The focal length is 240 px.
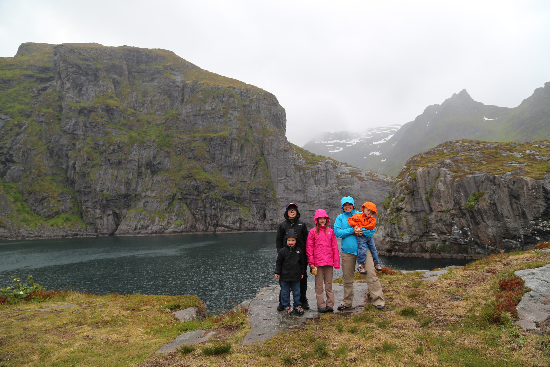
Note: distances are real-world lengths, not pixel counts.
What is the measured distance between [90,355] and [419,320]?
10764 millimetres

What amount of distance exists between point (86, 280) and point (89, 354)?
3588 centimetres

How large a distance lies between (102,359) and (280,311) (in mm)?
6185

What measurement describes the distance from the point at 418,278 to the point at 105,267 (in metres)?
51.4

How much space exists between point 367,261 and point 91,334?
11823 millimetres

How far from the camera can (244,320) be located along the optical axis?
968 centimetres

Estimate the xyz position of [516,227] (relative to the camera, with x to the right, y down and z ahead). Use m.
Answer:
(39.27, 7.05, 39.22)

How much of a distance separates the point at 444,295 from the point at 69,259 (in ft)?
227

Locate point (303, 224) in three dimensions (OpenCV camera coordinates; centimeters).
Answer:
(120, 171, 1018)

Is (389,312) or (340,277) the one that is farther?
(340,277)

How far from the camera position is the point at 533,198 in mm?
37719

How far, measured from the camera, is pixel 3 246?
249 ft

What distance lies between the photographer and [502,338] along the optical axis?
5.52 metres

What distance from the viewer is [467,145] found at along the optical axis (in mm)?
56969

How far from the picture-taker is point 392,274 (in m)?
16.9

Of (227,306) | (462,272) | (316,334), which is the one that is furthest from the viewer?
(227,306)

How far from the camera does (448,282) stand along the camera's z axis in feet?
35.3

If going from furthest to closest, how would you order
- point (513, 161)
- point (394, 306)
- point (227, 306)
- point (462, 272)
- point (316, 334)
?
point (513, 161) → point (227, 306) → point (462, 272) → point (394, 306) → point (316, 334)

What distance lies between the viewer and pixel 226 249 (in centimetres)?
6581

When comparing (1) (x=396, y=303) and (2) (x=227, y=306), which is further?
(2) (x=227, y=306)

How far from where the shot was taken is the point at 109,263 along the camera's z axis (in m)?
48.0

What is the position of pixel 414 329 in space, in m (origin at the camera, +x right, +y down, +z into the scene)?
(3.99, 4.15, 6.91)

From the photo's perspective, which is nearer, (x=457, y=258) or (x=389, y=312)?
(x=389, y=312)
